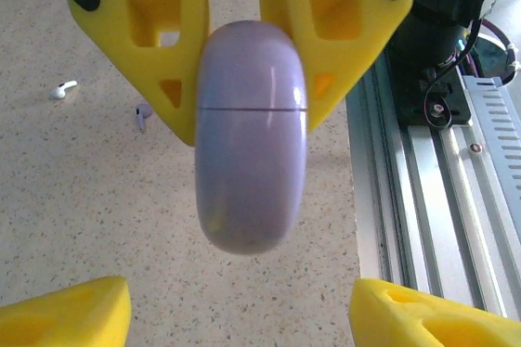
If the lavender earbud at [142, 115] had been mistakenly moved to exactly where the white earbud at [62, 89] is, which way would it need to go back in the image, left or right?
right
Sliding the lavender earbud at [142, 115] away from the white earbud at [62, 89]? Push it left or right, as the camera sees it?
right
